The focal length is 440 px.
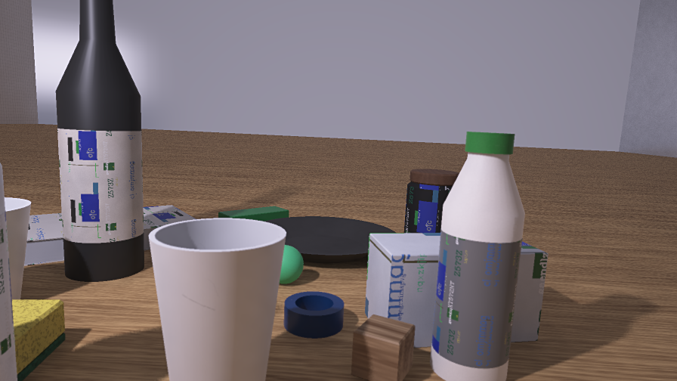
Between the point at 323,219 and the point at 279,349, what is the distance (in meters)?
0.359

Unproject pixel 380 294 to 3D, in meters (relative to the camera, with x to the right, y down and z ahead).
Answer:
(0.033, 0.082, 0.347)

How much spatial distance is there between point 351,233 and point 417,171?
14.3cm

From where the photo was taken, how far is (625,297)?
463mm

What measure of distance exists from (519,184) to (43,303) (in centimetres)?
136.5

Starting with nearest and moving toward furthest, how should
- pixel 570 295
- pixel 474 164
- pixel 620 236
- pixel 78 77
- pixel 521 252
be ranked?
pixel 474 164
pixel 521 252
pixel 78 77
pixel 570 295
pixel 620 236

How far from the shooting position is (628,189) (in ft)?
4.632

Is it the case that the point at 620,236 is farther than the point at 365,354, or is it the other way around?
the point at 620,236

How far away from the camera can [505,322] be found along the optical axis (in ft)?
0.931

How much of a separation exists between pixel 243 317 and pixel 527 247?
241mm

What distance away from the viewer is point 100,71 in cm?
41.9

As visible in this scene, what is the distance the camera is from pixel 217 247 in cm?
28.5

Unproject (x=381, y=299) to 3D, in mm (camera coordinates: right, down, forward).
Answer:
(34, 85, 343)

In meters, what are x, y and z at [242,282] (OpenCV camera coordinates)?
(-0.049, 0.047, 0.225)

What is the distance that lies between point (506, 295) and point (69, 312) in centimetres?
34.7

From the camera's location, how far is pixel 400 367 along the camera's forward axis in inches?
11.19

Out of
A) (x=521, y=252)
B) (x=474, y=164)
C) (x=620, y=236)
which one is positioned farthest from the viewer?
(x=620, y=236)

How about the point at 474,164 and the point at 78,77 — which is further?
the point at 78,77

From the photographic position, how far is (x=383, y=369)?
284mm

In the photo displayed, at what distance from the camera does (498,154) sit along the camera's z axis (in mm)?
277

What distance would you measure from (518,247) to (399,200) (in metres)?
0.717

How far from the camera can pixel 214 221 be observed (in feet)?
0.932

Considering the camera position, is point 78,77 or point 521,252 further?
point 78,77
